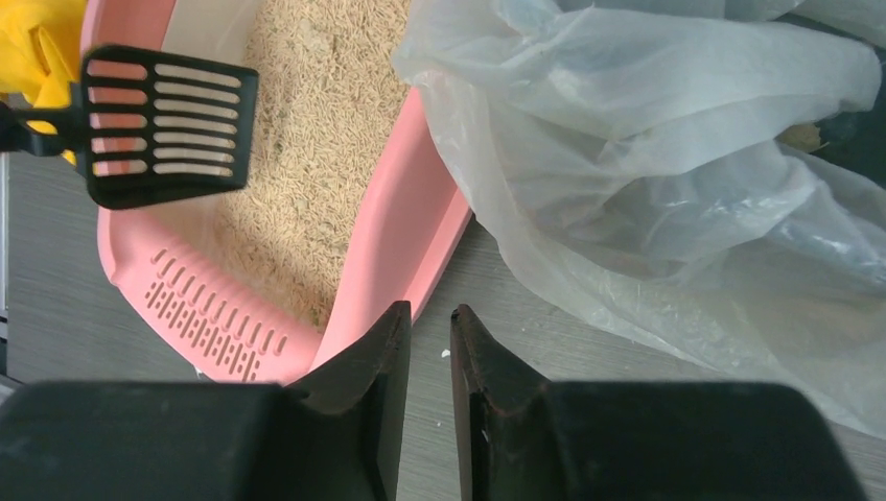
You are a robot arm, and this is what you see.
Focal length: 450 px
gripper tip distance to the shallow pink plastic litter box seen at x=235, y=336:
9.6 inches
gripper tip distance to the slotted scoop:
9.9 inches
